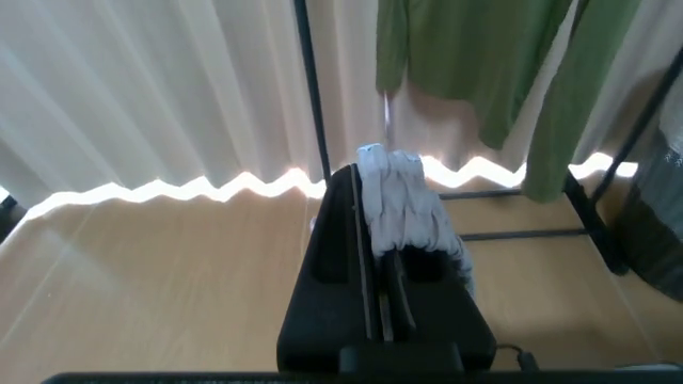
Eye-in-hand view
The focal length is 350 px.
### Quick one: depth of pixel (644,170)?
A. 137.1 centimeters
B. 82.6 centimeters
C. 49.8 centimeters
B.

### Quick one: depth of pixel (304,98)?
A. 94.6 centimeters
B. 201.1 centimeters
A.

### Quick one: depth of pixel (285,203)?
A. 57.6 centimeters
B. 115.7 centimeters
B.

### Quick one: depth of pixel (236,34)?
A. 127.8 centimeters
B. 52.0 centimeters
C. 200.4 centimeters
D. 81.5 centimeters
D.

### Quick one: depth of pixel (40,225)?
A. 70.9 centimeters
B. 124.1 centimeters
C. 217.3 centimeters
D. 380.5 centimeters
B.

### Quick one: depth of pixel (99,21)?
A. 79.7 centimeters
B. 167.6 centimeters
A.

